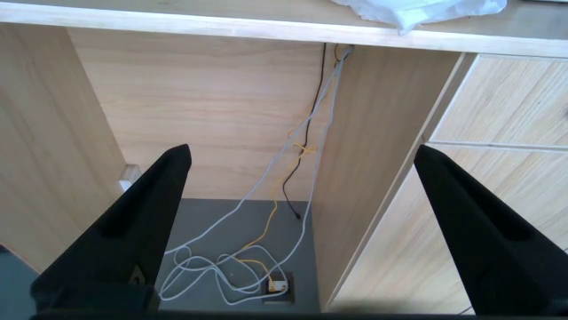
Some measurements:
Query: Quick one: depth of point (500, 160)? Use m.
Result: 0.421 m
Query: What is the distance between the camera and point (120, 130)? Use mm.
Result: 981 mm
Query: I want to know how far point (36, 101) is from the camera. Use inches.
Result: 26.4 in
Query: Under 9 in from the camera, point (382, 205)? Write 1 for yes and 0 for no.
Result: 0
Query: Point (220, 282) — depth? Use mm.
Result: 1043 mm
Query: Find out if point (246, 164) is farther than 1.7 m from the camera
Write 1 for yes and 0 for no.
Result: 0
